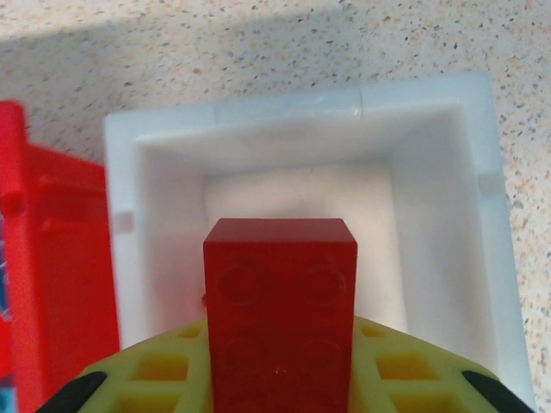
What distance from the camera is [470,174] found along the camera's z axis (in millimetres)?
102

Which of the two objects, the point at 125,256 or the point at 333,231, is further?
the point at 125,256

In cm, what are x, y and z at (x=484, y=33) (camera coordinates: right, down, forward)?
(11.2, -9.6, 18.0)

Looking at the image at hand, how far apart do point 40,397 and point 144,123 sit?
91 mm

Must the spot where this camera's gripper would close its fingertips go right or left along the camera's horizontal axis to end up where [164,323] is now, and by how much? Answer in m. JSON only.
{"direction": "left", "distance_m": 0.038}

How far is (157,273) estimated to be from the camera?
10.9cm

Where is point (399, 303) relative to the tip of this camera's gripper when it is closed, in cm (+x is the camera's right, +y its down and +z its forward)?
(6.2, 1.4, 8.0)

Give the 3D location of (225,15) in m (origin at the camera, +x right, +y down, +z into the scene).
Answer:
(-0.029, -0.109, 0.188)

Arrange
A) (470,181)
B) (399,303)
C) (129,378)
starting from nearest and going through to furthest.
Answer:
(129,378)
(470,181)
(399,303)

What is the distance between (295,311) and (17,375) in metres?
0.098

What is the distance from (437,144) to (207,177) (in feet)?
0.375

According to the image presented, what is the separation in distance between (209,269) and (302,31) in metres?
0.167

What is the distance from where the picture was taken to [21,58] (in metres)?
0.193

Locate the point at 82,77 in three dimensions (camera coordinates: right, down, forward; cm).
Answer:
(-11.1, -7.6, 19.1)

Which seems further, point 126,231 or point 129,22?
point 129,22

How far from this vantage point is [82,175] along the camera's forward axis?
0.143 m

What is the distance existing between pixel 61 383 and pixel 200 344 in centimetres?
7.3

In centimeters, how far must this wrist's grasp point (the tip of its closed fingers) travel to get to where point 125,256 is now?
5.4

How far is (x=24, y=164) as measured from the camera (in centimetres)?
10.9

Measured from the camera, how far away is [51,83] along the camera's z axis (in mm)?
191

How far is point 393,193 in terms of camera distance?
17.5cm

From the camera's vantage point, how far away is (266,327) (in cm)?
6.5

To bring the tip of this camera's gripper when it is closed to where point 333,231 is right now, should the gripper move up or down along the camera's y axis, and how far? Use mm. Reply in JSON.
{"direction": "up", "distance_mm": 30}

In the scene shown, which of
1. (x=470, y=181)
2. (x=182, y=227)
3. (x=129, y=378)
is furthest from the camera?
(x=182, y=227)

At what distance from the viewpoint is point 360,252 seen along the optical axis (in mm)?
175

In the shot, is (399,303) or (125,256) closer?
(125,256)

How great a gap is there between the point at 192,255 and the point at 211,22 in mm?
133
